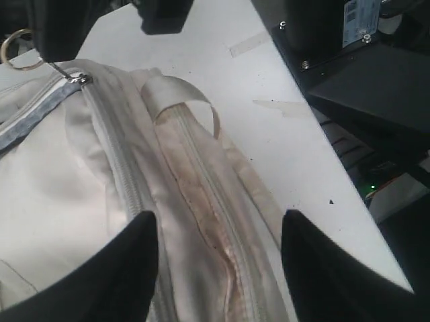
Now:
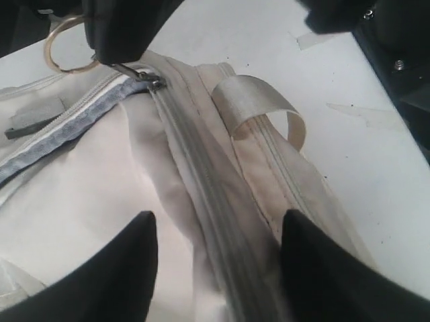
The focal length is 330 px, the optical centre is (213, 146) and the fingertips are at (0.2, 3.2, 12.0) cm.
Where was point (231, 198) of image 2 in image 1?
[137, 157]
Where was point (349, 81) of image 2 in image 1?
[270, 81]
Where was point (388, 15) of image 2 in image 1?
[295, 25]
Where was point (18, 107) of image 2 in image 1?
out of view
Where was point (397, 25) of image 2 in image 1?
[298, 32]
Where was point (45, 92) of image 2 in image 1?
[4, 101]
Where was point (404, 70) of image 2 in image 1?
[310, 68]
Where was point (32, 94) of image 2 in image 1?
out of view
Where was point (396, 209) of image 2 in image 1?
[304, 179]
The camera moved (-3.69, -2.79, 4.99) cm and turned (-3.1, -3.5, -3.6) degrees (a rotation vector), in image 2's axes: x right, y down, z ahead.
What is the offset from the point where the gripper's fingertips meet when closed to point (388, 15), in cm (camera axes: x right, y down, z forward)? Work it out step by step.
In image 1: (295, 25)
Lens distortion: small
Without the rotation = (295, 25) rotated by (3.1, 3.5, 3.6) degrees = (327, 8)
Shift in x = 327 − 388 = -61 px
Pixels from centre = 327 − 213 = 114 px
Depth = (focal length × move right − pixels from centre × move ahead) ÷ shift = (330 × (-3.69) − 114 × 4.99) ÷ (-61) = (-1217.7 − 568.86) ÷ (-61) = -1786.56 ÷ (-61) = 29.3 cm
Right of the camera ≈ 15.3 cm
Down from the camera ≈ -11.5 cm
From the fingertips = (right, down, depth) − fingertips = (15.3, -11.5, 29.3) − (0.2, 3.2, 12.0) = (15.1, -14.7, 17.3) cm
Is that point where the fingertips would close? no
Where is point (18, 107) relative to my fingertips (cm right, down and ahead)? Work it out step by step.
In image 1: out of view, so can't triangulate
Depth by eye ≈ 23.4 cm
Right of the camera = (x − centre x) × depth ÷ focal length = (18 − 213) × 23.4 ÷ 330 = -13.8 cm
Down from the camera = (y − centre y) × depth ÷ focal length = (107 − 146) × 23.4 ÷ 330 = -2.8 cm
From the fingertips = (right, down, depth) − fingertips = (-13.8, -2.8, 23.4) − (0.2, 3.2, 12.0) = (-14.0, -6.0, 11.4) cm
Is that point where the fingertips would close? no
